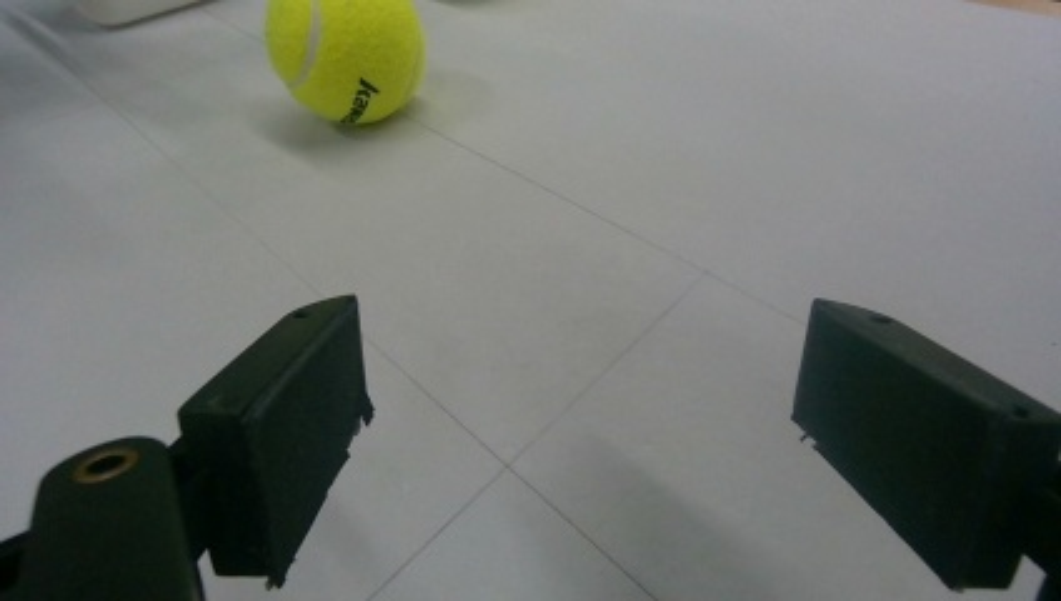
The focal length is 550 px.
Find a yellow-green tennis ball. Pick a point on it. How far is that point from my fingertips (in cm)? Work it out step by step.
Where the fingertips would meet: at (572, 331), depth ≈ 11.2 cm
Yellow-green tennis ball: at (344, 43), depth ≈ 21.5 cm
Ahead = object depth - fingertip depth = 21.5 - 11.2 = 10.3 cm
Right of the fingertips ≈ -8.3 cm
Down from the fingertips ≈ -10.8 cm
Straight-line distance = √(ahead² + right² + down²) = √(10.3² + (-8.3)² + (-10.8)²) = 17.1 cm
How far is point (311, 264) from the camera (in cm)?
19.2
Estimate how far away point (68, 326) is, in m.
0.176
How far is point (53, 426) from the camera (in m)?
0.151
